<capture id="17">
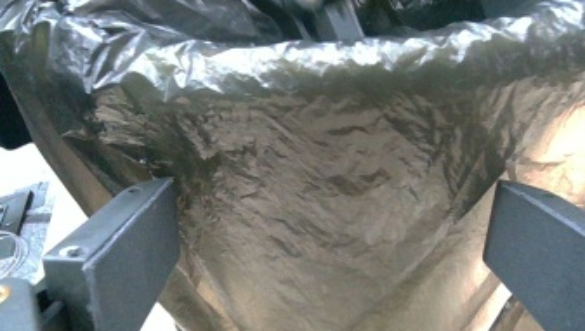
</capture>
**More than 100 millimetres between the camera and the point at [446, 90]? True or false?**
false

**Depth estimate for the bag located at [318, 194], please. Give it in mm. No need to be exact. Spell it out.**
ninety-four millimetres

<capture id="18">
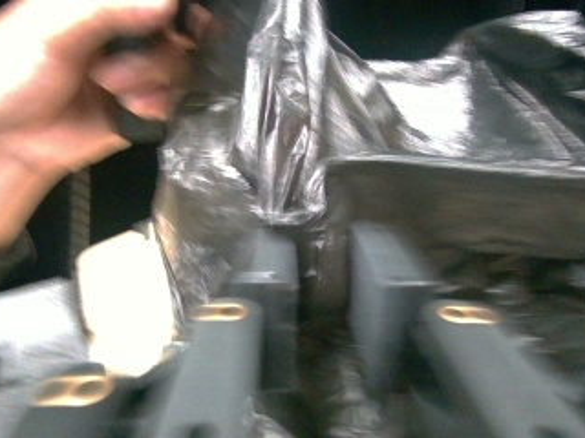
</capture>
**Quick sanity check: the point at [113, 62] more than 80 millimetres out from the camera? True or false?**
true

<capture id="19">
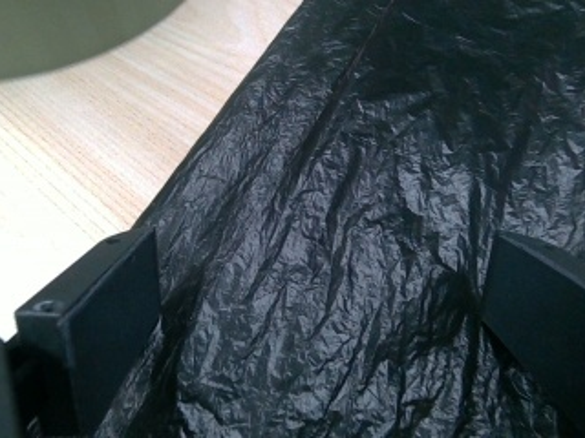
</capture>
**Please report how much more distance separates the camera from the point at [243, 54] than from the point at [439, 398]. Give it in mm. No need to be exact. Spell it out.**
fifty-six millimetres

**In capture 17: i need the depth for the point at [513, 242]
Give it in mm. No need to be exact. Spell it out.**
eighty-eight millimetres

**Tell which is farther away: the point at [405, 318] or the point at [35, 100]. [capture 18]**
the point at [35, 100]

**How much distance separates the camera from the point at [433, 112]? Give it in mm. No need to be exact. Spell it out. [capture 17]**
eighty-one millimetres

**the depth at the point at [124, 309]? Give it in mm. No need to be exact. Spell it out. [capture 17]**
seventy-two millimetres

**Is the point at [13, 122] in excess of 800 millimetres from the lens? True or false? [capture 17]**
true

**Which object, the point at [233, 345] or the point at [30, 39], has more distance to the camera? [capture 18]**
the point at [30, 39]

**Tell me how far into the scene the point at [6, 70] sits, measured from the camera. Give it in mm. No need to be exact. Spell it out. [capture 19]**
one hundred thirty-eight millimetres

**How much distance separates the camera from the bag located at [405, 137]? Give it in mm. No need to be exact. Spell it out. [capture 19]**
one hundred twenty-four millimetres

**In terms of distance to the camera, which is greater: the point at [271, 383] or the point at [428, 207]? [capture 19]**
the point at [428, 207]

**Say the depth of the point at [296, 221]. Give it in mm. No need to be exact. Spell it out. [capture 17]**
ninety-nine millimetres

